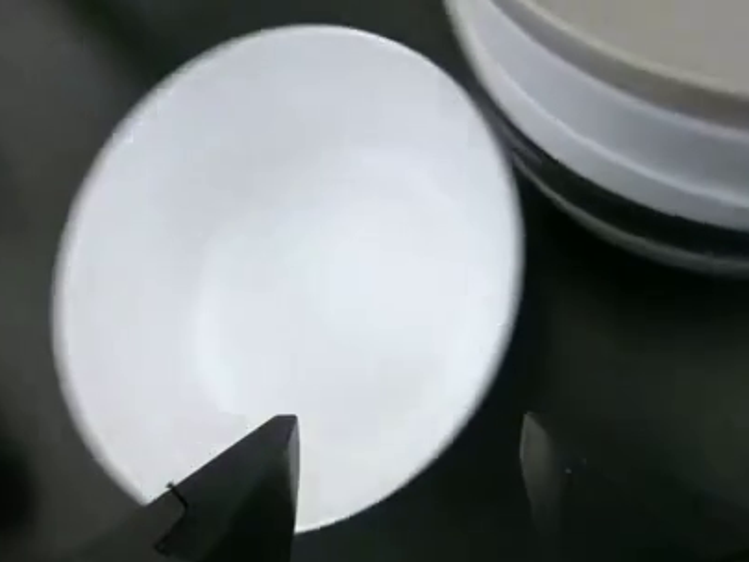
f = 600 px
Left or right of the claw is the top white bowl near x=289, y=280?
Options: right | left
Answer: left
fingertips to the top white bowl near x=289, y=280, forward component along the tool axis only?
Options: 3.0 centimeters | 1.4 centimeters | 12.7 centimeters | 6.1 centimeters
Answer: 12.7 centimeters
